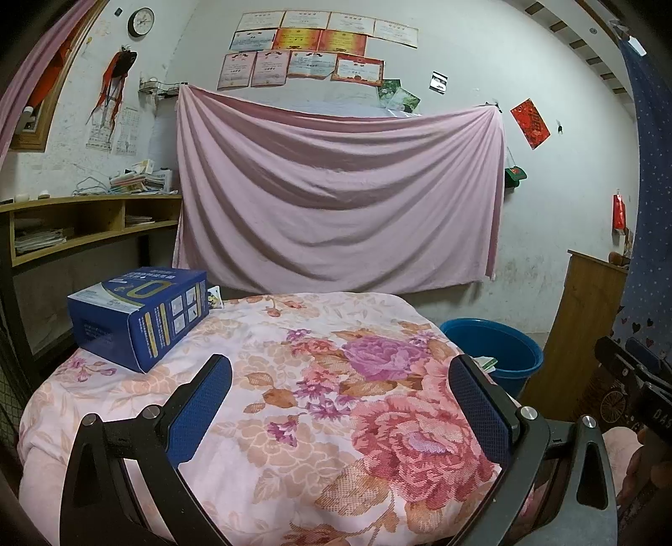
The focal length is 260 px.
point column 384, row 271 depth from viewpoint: 1.267 m
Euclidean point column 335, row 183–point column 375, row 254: 0.401 m
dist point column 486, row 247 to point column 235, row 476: 1.488 m
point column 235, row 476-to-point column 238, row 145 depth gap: 0.935 m
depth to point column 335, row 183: 1.174 m
